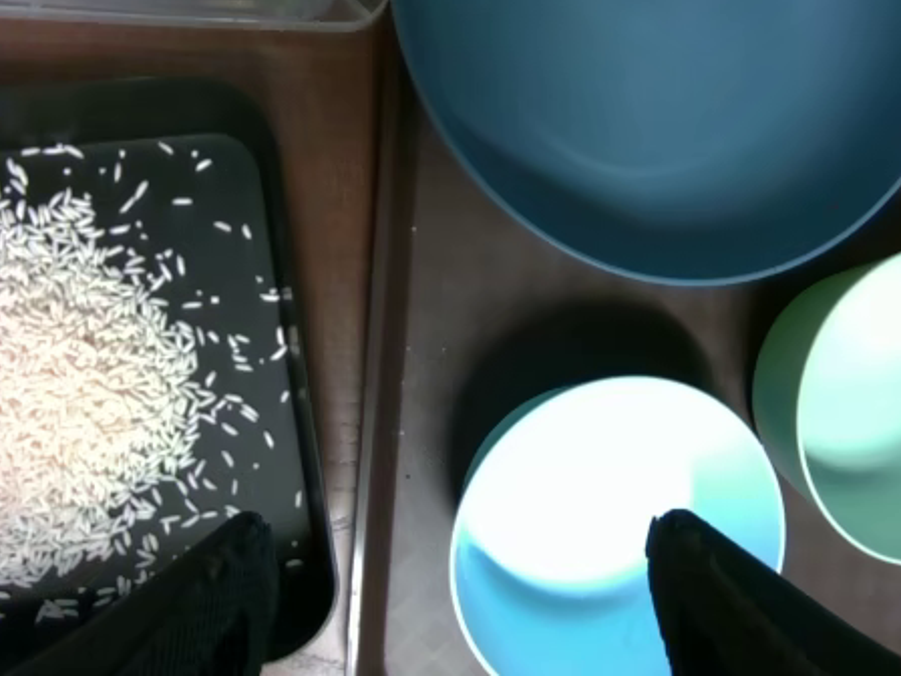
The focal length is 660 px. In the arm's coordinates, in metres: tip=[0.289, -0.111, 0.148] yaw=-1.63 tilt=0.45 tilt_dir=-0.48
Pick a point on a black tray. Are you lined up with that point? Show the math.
Black tray: at (111, 119)
Spot straight below the gripper: (376, 384)
Error right in the image ≈ -0.091 m
Error up in the image ≈ 0.094 m
Image right, in the arm's axes = (cos(yaw), sin(yaw)) = (cos(-1.63), sin(-1.63)) = (-0.059, -0.998)
Image up, in the arm's axes = (-sin(yaw), cos(yaw)) = (0.998, -0.059)
Move = error right * image right + error up * image up = -0.091 * (-0.059, -0.998) + 0.094 * (0.998, -0.059) = (0.099, 0.085) m
Target = tip + move = (0.289, -0.111) + (0.099, 0.085) = (0.388, -0.026) m
Distance to move = sqrt(0.099^2 + 0.085^2) = 0.130 m
Lined up (within 0.02 m)? 0.130 >= 0.02, so no
